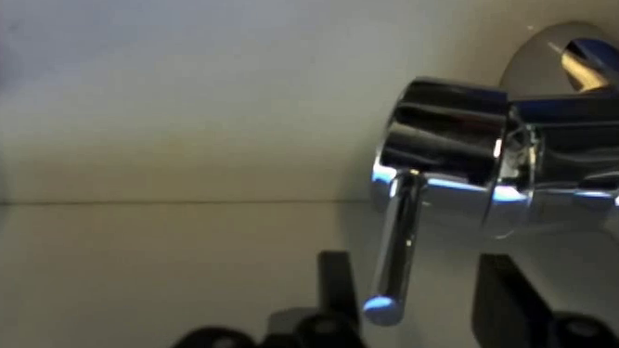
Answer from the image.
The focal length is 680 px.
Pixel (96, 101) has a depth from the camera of 24.4 cm.
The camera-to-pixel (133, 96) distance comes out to 24.7 cm.
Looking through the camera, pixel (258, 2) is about 24.1 cm away.
